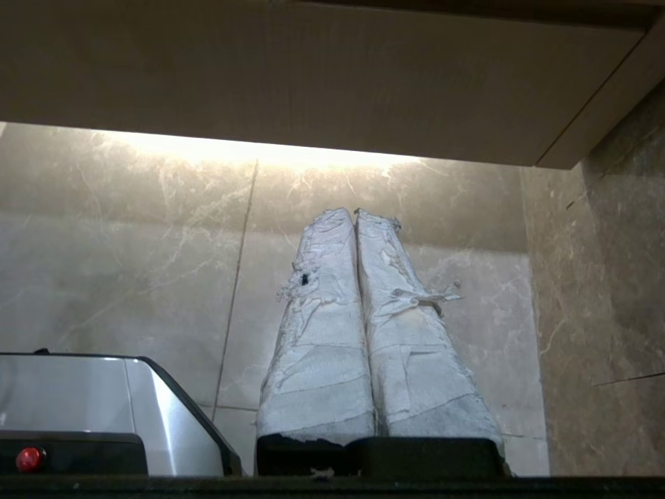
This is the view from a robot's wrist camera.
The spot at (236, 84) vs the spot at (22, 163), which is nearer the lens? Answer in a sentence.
Of the spot at (236, 84) and the spot at (22, 163), the camera is closer to the spot at (236, 84).
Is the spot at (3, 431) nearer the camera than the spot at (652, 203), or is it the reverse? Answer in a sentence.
Of the spot at (3, 431) and the spot at (652, 203), nearest the camera position is the spot at (3, 431).
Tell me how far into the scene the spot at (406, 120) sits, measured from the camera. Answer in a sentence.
The spot at (406, 120) has a depth from the camera of 662 mm.
